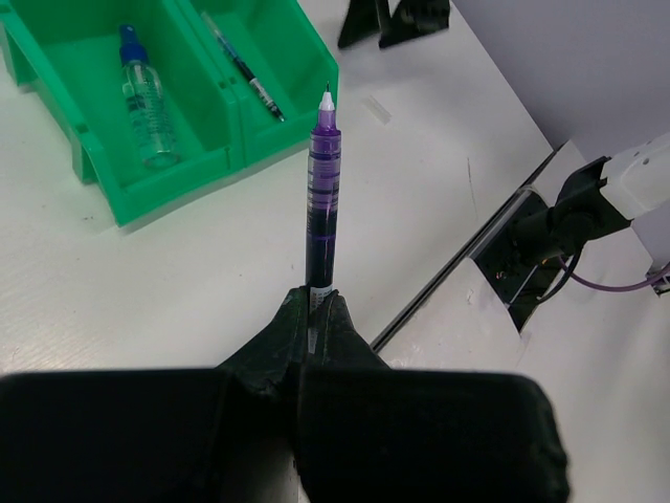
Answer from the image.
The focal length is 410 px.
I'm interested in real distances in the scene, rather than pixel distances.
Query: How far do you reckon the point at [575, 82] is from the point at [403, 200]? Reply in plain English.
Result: Roughly 42 cm in a straight line.
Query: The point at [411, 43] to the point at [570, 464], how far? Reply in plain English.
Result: They're about 61 cm apart.
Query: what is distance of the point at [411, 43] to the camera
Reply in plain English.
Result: Roughly 60 cm.
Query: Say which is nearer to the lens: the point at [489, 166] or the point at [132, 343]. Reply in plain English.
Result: The point at [132, 343] is nearer the lens.
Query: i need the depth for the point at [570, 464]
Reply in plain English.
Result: Estimated at 51 cm.
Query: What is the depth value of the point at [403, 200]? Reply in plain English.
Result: Close to 50 cm.
